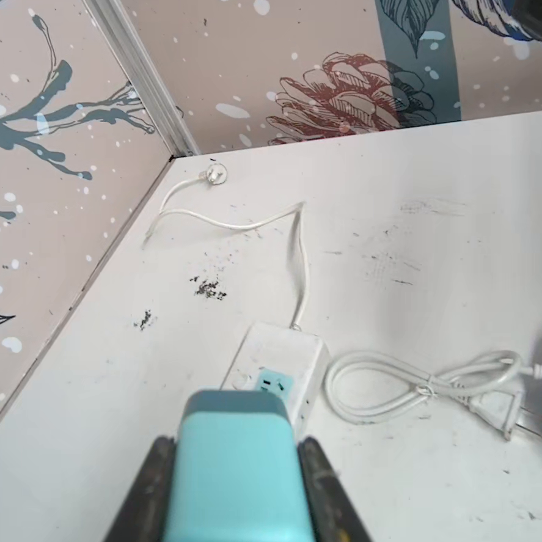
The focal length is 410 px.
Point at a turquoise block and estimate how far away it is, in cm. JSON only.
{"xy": [239, 532], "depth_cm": 6.5}
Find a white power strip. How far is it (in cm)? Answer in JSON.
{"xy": [280, 364], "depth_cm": 37.4}
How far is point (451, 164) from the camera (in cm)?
50.0
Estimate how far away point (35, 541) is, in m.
0.387
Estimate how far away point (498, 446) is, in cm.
29.4
